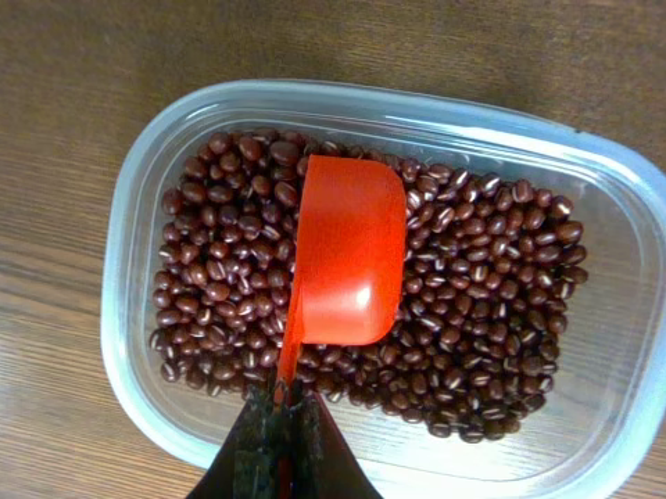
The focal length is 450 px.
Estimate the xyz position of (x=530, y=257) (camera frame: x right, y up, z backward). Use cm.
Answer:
(6.9, -0.3, -16.5)

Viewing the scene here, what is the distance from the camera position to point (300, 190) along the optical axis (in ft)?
0.467

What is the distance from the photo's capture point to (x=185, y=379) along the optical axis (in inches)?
5.80

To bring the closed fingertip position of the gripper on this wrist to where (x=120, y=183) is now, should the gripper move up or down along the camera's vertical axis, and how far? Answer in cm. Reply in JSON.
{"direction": "up", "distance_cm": 5.3}

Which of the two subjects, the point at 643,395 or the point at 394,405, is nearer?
the point at 643,395

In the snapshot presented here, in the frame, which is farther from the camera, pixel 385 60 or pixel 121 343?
pixel 385 60

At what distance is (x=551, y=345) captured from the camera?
0.527 ft

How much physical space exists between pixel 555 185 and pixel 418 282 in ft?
0.172

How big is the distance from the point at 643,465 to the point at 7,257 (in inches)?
12.12

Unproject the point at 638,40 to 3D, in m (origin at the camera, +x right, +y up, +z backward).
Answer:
(0.120, 0.082, -0.187)

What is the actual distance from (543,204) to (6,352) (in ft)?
0.807

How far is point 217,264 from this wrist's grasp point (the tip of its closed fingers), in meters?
0.062

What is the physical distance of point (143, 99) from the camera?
0.191 m

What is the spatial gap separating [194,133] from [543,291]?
12.7cm

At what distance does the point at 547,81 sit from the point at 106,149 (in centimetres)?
19.0

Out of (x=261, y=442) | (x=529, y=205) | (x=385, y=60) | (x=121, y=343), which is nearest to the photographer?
(x=261, y=442)

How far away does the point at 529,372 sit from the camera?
0.518 feet

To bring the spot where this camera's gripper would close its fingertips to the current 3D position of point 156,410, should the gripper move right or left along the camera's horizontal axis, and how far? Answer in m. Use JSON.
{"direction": "left", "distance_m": 0.045}

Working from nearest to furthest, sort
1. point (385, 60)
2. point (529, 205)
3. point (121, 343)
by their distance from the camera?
point (121, 343) < point (529, 205) < point (385, 60)

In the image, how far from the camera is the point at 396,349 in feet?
0.540

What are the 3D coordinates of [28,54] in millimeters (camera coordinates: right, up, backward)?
(-136, 87, -188)

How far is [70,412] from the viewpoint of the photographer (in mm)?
212

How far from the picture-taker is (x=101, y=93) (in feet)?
0.625

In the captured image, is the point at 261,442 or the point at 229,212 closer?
the point at 261,442

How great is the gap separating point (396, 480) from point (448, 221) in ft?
0.436

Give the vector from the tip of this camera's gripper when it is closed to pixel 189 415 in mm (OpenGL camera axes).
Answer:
(-37, -18, -45)

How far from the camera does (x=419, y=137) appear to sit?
0.135 m
